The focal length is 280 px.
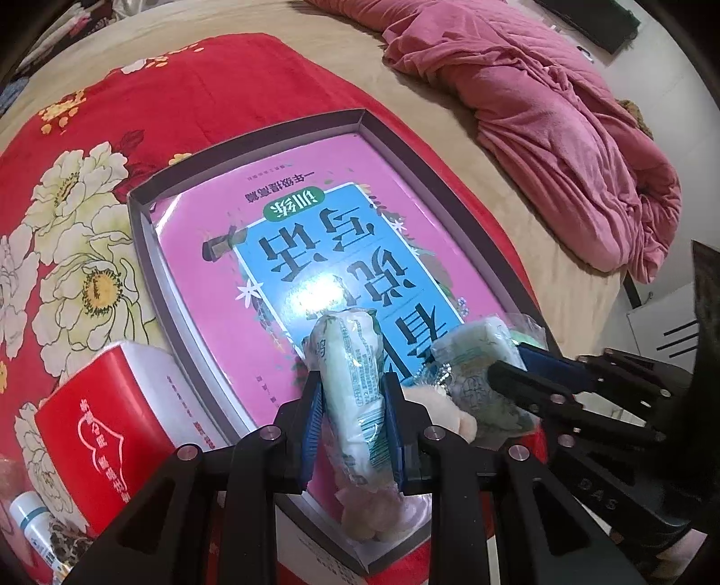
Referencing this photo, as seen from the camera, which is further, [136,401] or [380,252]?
[380,252]

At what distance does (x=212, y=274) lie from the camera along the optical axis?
0.170 m

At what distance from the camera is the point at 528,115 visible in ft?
0.807

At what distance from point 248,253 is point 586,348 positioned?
1.329 feet

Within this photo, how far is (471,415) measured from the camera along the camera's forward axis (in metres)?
0.146

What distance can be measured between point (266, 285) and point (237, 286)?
0.020 m

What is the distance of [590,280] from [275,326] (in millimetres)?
454

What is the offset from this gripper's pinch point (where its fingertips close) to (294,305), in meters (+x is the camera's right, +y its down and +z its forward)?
(-0.039, -0.036, 0.048)

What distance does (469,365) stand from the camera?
150 mm

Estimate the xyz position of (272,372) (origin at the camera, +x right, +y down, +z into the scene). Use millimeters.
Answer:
(-51, 40, 163)

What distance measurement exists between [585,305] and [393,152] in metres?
0.333

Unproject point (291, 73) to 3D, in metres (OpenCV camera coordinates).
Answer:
(-0.086, -0.316, 0.268)

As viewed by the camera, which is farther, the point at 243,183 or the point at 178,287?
the point at 243,183

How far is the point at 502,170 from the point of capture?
316mm

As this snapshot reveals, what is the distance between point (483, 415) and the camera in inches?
5.66

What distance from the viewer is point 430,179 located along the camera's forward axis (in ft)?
0.715

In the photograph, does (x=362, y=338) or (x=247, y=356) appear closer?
(x=362, y=338)

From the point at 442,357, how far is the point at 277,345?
0.103 meters

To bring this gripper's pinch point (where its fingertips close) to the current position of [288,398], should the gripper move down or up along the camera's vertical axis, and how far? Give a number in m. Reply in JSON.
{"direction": "down", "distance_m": 0.021}

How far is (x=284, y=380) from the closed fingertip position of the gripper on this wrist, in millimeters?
55

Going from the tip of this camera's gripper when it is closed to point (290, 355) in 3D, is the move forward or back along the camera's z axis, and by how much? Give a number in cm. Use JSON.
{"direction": "forward", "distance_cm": 3.8}

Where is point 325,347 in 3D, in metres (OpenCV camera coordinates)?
(-0.012, 0.015, 0.106)

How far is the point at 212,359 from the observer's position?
0.155 metres

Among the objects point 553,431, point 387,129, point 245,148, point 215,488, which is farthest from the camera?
point 387,129

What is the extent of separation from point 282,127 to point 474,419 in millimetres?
260

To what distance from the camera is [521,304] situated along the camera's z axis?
20.6 centimetres

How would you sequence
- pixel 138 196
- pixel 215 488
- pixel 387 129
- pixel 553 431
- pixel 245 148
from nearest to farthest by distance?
1. pixel 215 488
2. pixel 553 431
3. pixel 138 196
4. pixel 245 148
5. pixel 387 129
